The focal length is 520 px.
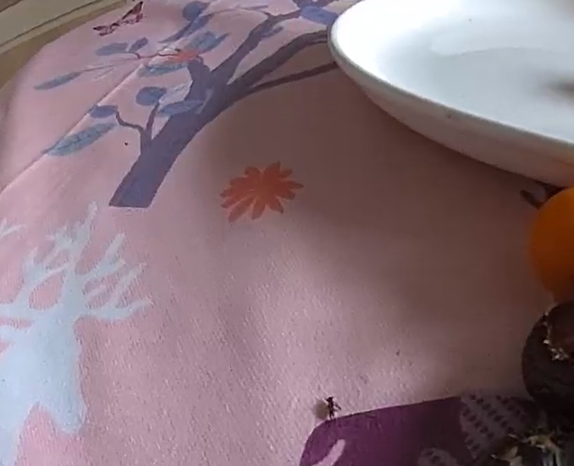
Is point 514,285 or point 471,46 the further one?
point 471,46

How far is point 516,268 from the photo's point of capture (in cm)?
14.8

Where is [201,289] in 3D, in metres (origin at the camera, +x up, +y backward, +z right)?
(-0.018, -0.170, -0.028)

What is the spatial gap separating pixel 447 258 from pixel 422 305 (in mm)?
21

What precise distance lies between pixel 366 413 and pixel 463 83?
6.98 inches

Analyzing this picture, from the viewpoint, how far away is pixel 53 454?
134 millimetres

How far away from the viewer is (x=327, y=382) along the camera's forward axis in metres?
0.132

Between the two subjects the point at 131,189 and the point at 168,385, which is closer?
the point at 168,385

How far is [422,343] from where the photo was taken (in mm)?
135

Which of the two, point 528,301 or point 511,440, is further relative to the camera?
point 528,301

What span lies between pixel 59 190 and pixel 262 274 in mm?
135

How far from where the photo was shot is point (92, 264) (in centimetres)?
19.5

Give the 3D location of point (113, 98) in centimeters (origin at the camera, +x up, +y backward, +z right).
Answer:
(9.2, -32.3, -11.6)

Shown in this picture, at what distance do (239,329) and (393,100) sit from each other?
90 millimetres

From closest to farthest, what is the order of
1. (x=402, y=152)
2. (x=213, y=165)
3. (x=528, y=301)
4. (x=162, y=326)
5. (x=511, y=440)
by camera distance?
(x=511, y=440), (x=528, y=301), (x=162, y=326), (x=402, y=152), (x=213, y=165)

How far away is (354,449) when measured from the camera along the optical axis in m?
0.116

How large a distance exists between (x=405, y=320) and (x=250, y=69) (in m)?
0.213

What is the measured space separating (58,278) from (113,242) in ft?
0.086

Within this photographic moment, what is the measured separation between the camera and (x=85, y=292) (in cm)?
18.3

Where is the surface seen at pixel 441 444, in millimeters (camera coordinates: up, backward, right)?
(-50, -112, 36)

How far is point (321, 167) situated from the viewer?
206 millimetres

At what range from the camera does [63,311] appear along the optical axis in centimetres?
17.8

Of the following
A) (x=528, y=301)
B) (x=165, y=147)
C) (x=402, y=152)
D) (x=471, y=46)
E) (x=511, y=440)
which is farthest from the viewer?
(x=471, y=46)
